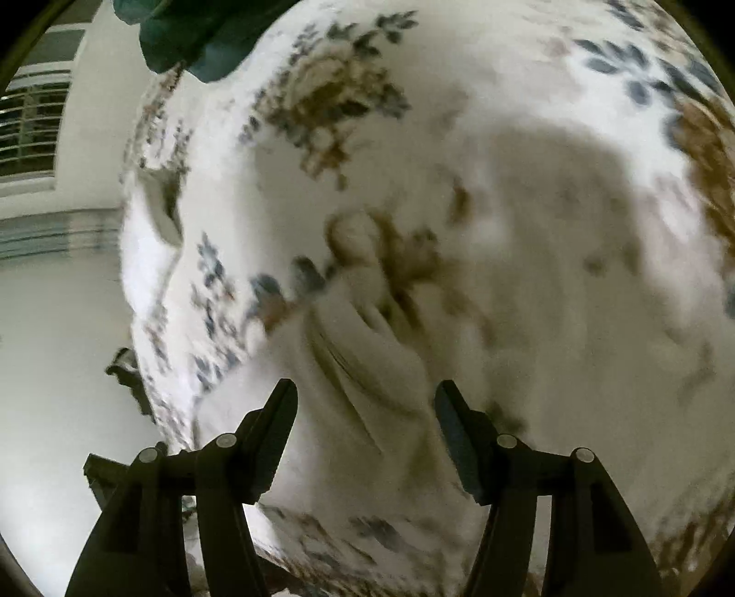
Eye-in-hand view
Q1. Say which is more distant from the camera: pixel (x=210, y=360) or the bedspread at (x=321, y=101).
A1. pixel (x=210, y=360)

